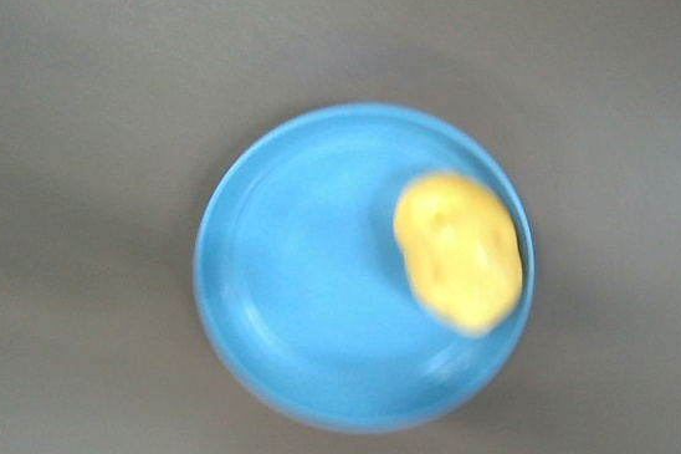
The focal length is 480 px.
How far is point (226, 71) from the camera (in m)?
0.27
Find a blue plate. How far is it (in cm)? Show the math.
Position in the image: (311, 314)
Opposite edges: (194, 268), (533, 268)
Size in pixels = 533 - 194 = 339 px
Physical size ≈ 20.3 cm
Depth = focal length * physical size / size in pixels = 480 * 20.3 / 339 = 28.7 cm
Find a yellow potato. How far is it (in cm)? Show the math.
Position in the image: (455, 233)
Opposite edges: (436, 173), (486, 332)
Size in pixels = sqrt((486 - 436)^2 + (332 - 173)^2) = 167 px
Physical size ≈ 9.4 cm
Depth = focal length * physical size / size in pixels = 480 * 9.4 / 167 = 27.0 cm
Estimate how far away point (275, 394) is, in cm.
31.1
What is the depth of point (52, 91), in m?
0.26
